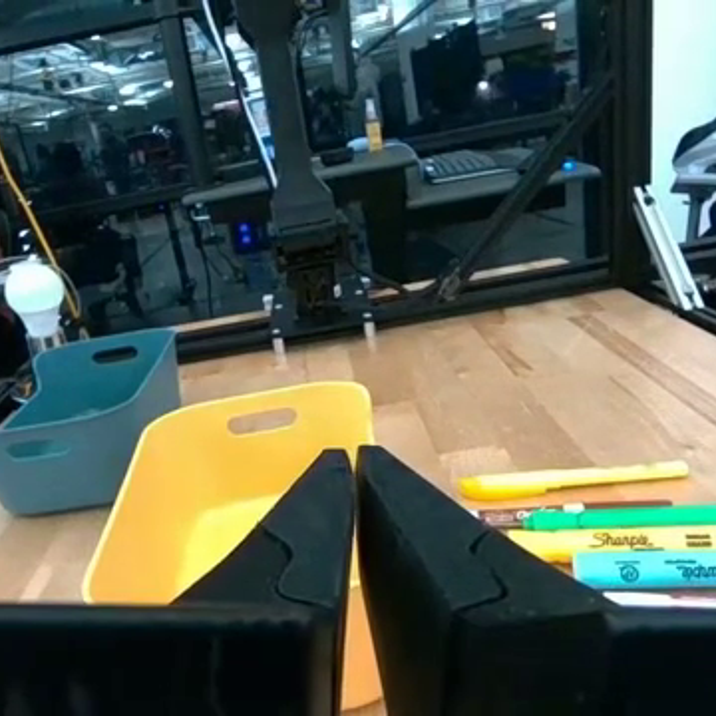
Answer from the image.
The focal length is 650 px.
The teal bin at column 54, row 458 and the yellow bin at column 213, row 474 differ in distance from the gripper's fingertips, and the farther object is the teal bin.
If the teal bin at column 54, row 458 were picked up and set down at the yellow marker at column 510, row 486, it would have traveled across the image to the right.
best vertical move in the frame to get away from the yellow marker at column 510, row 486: up
